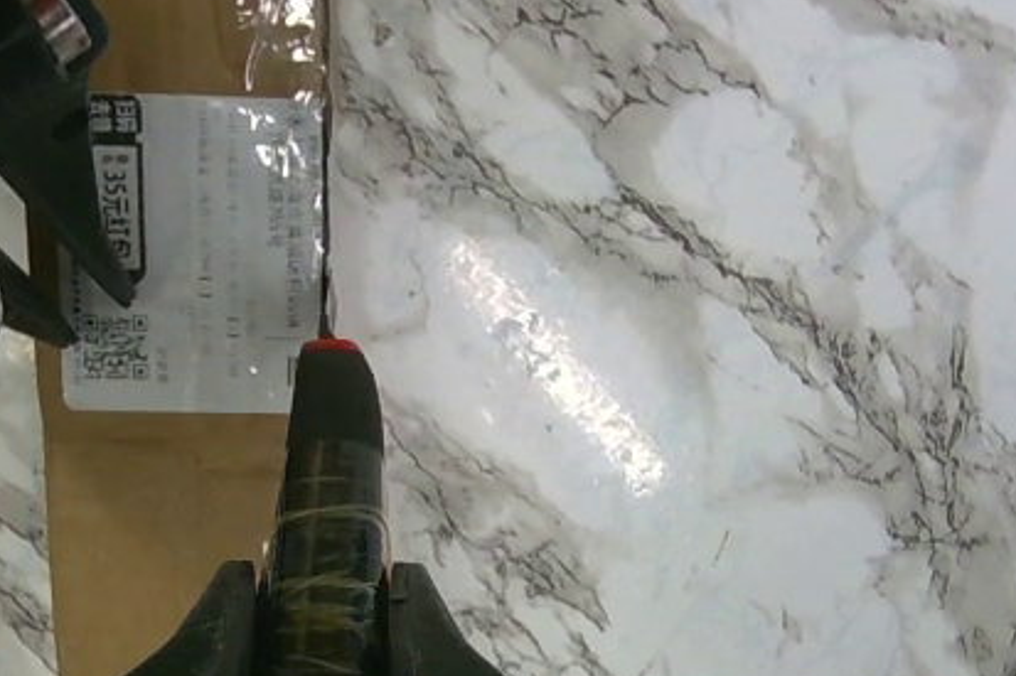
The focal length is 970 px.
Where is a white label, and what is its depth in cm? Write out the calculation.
Position in the image: (212, 183)
Opposite edges: (187, 412), (196, 98)
Size in pixels = √((196 − 187)² + (412 − 98)²) = 314 px
True size ≈ 7.4 cm
Distance = focal length × true size / size in pixels = 970 × 7.4 / 314 = 22.9 cm
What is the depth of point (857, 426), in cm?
32.8
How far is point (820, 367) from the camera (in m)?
0.323
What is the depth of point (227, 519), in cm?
24.5
